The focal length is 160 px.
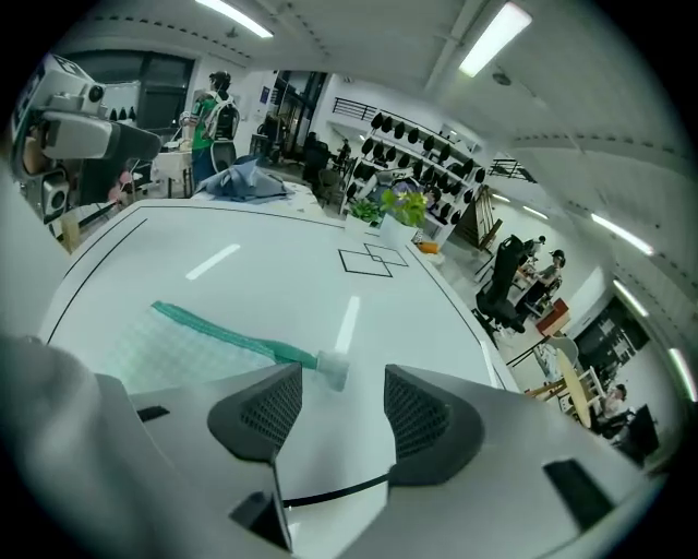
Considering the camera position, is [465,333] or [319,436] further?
[465,333]

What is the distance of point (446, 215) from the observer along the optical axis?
257.4 cm

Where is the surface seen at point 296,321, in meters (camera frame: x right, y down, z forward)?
(-0.052, 0.040, 0.171)

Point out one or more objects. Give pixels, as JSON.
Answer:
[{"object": "teal zipper band", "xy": [225, 331]}]

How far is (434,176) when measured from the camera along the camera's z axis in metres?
2.232

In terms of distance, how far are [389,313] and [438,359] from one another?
0.297ft

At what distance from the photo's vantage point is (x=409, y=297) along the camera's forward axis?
0.267m

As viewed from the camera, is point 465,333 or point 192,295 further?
point 465,333

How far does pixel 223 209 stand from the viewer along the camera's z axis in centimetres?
29.8

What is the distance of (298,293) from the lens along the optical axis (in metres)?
0.201

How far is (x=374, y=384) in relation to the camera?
0.143 metres

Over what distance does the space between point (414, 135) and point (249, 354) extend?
3.105 meters

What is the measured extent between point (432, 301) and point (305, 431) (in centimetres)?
27.6

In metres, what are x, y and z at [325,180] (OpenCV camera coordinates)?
(-0.353, -1.923, 2.762)

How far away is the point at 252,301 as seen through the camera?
0.170 meters

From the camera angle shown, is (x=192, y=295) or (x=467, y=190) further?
(x=467, y=190)

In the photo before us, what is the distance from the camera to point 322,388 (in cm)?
12.8

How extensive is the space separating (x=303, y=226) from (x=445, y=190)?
3072mm
